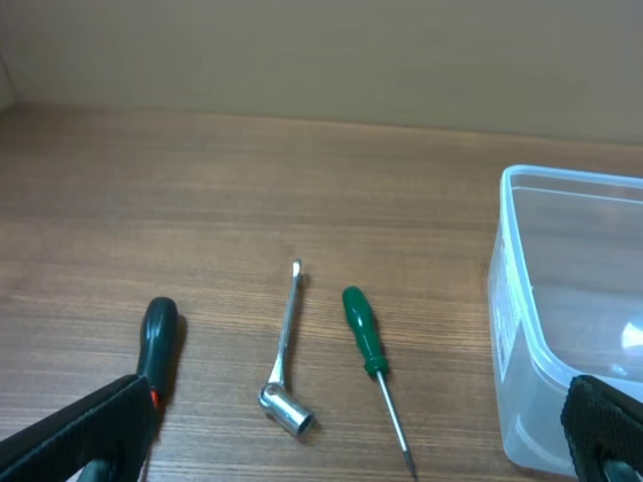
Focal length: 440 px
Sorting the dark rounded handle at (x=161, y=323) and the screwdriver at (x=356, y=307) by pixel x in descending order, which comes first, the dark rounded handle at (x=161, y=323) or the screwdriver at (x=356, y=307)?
The screwdriver
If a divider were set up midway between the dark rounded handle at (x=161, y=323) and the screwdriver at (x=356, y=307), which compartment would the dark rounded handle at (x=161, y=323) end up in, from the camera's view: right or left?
Left
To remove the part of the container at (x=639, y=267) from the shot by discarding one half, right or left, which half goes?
Right
